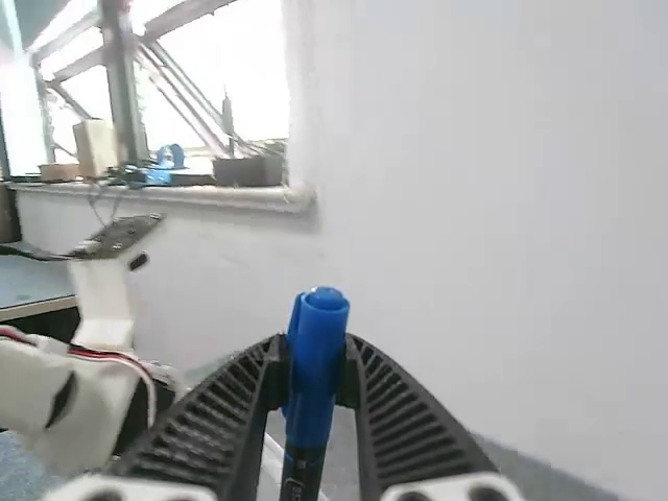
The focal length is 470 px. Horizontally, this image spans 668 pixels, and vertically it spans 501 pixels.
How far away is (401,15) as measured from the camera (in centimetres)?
60.5

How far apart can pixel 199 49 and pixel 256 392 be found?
4.348ft

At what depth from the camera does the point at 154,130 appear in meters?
1.538

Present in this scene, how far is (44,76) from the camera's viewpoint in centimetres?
221.1

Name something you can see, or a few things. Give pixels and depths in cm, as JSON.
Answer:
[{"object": "blue pen", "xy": [315, 314], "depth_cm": 11.1}]

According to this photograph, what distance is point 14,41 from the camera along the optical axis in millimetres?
2259

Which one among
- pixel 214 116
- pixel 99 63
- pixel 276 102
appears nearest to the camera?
pixel 276 102

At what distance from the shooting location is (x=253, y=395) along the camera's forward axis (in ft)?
0.321

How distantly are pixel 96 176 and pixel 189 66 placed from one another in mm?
582

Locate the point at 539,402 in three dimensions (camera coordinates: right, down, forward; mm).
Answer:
(219, 171, 533)

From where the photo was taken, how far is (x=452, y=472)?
0.078 meters

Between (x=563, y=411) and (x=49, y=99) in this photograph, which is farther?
(x=49, y=99)

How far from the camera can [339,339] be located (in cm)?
11.5

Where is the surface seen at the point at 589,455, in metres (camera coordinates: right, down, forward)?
(0.258, 0.216, 0.499)

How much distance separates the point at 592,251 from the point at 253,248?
0.616 metres

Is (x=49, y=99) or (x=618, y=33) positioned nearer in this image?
(x=618, y=33)

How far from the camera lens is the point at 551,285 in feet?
1.679

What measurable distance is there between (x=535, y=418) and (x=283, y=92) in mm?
607
